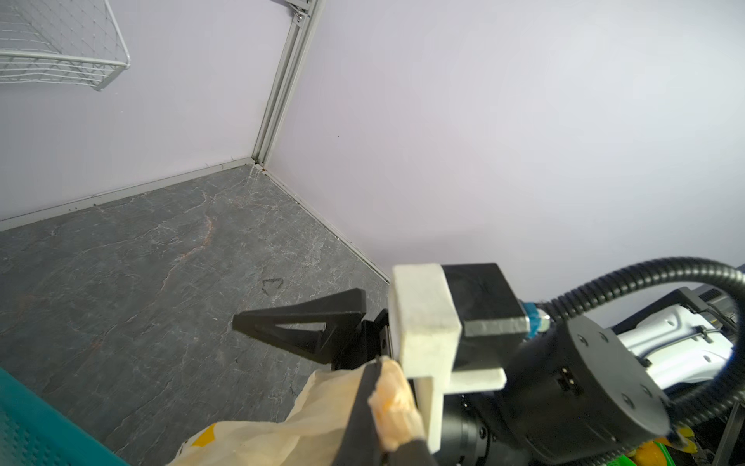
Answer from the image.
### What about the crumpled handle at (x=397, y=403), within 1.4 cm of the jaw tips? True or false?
false

